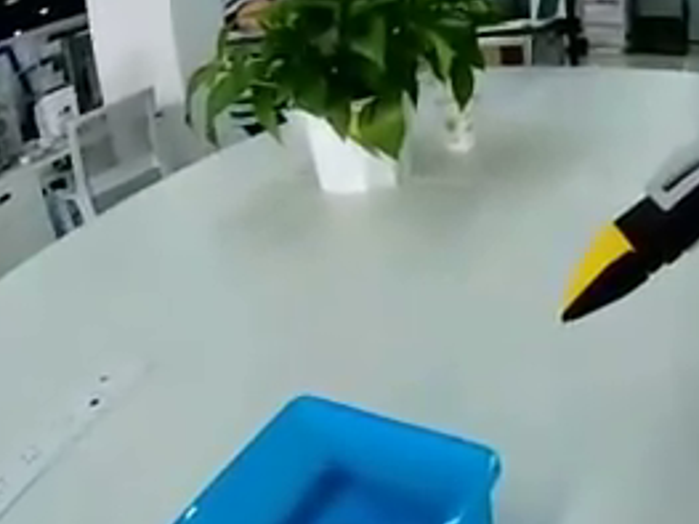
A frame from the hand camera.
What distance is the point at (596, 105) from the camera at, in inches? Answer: ~41.7 in.
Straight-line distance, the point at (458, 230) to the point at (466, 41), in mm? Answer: ~228 mm.
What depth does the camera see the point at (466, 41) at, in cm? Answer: ~61.4 cm.
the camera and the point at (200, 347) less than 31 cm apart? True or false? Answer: False.
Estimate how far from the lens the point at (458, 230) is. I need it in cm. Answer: ~58.1 cm.
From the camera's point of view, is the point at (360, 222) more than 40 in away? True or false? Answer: False.
